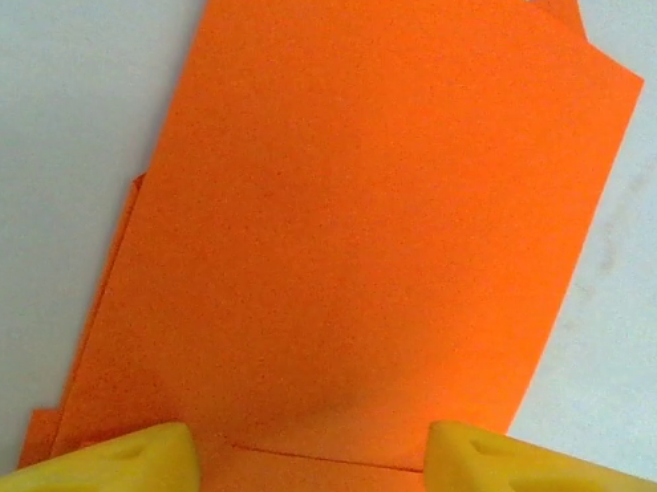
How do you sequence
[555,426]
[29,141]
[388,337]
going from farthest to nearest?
[555,426], [388,337], [29,141]

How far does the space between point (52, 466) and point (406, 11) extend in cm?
9.3

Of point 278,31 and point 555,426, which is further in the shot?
point 555,426

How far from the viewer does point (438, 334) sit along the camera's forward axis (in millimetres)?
110

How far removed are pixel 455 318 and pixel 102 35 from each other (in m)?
0.084

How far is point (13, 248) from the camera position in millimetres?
73

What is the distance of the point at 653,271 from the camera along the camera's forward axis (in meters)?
0.141

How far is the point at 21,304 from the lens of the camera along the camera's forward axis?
7.5cm

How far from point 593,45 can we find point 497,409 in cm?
8.4

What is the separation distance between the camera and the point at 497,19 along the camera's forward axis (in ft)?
0.337

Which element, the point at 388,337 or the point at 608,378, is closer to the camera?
the point at 388,337

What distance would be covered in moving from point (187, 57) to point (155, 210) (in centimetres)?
2.4

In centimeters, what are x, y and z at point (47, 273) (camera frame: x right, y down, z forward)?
(-4.2, 0.4, 7.6)

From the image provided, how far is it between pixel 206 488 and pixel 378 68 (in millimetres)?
82

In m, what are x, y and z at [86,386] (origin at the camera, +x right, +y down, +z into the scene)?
(-0.039, 0.023, 0.081)

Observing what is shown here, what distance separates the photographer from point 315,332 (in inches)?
3.84

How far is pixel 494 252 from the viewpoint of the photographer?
0.370 feet

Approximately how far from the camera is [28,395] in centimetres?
7.7

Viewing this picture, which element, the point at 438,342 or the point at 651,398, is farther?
the point at 651,398

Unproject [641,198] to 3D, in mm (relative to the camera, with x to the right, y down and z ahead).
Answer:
(78, -12, 134)

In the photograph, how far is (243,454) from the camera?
0.095m

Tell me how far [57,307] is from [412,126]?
0.069 meters

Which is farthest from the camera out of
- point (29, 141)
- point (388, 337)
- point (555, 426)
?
point (555, 426)
